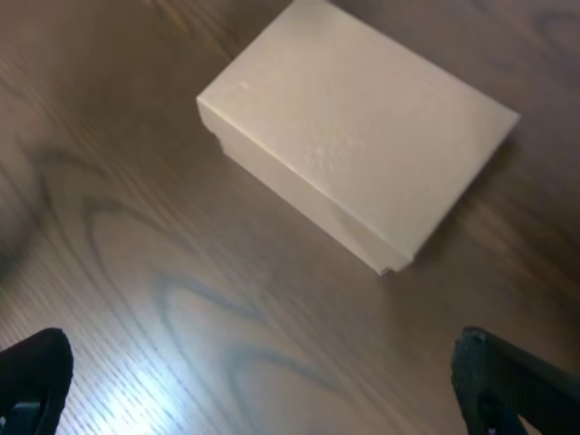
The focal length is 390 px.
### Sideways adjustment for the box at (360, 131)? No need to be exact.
Estimate: 3in to the right.

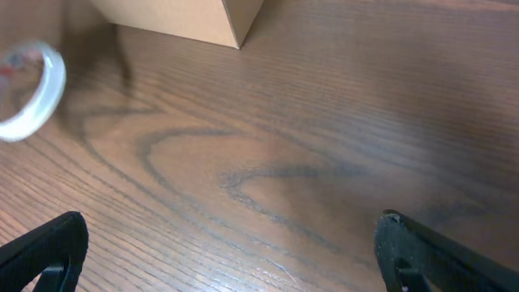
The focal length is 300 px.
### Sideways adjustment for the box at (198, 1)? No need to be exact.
Estimate: 1in to the left.

